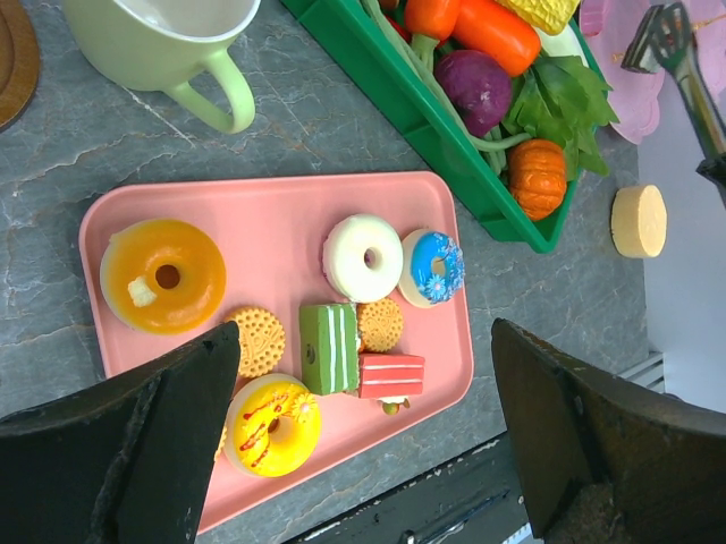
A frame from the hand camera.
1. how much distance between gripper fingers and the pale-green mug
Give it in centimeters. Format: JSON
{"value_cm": 16.7}
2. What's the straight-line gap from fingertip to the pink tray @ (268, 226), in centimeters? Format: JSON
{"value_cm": 19.3}
